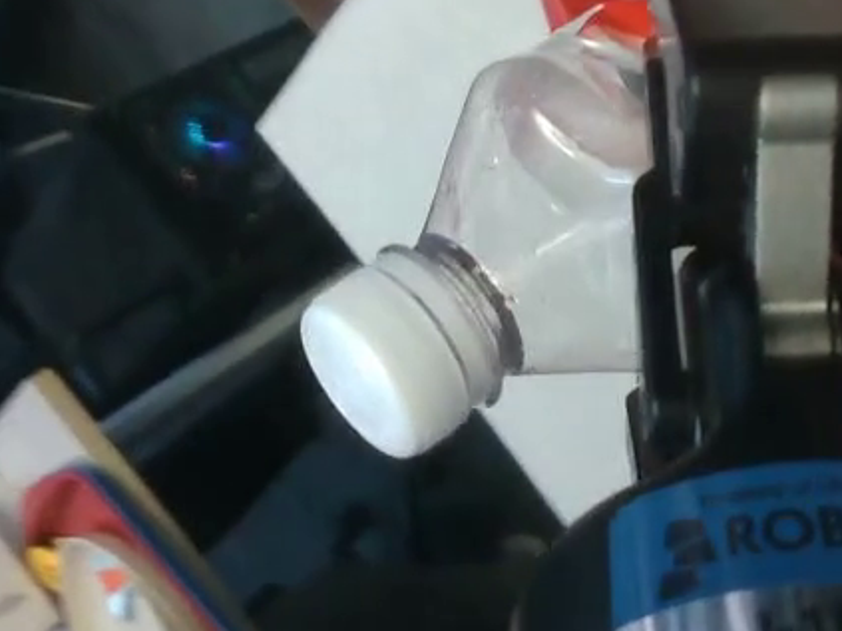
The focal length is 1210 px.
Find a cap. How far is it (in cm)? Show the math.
Pixel: (389, 355)
Endpoints: (334, 284), (456, 426)
Apparent size = √((456 - 334)² + (426 - 284)²) = 187 px
True size ≈ 4.3 cm
Depth = focal length · true size / apparent size = 1210 · 4.3 / 187 = 27.8 cm
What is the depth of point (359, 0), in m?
0.538
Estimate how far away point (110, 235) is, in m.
1.405
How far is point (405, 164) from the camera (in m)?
0.570
